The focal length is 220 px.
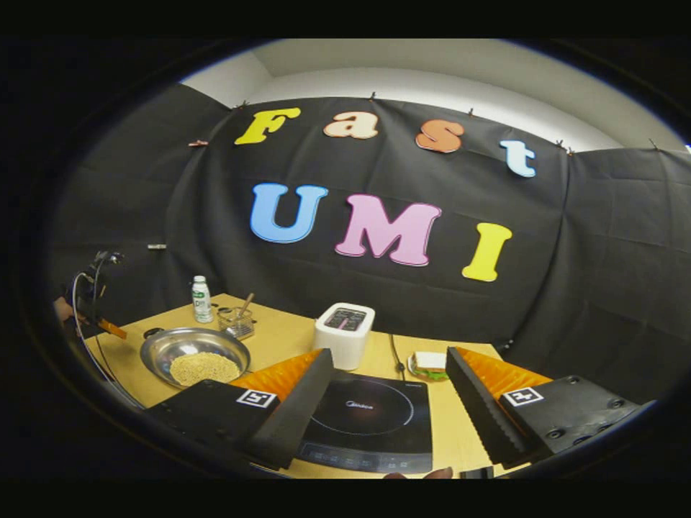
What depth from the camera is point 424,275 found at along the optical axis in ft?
2.43

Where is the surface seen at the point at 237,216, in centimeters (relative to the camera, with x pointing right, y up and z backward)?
(-51.0, 22.9, -88.0)

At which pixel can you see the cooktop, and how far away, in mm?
[366, 424], 262 mm

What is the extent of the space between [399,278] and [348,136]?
2.222ft

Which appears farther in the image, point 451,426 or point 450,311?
point 450,311

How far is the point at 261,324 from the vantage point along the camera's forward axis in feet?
2.19

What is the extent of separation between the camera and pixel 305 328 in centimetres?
70.4

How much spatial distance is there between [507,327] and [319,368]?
0.94 meters

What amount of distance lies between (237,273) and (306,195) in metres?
0.50

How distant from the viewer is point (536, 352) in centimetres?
55.1

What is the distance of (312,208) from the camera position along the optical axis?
80.0 cm

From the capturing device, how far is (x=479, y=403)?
2.41 inches

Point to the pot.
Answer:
(195, 356)

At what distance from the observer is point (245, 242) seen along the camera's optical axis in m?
0.88

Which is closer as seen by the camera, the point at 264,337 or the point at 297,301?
the point at 264,337

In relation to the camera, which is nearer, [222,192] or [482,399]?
[482,399]

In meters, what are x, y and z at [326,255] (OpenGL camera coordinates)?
(-0.071, 0.017, -0.808)

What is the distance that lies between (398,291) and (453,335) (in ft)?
1.04

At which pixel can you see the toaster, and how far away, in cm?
(345, 334), 44.4 cm

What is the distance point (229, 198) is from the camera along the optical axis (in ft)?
2.87
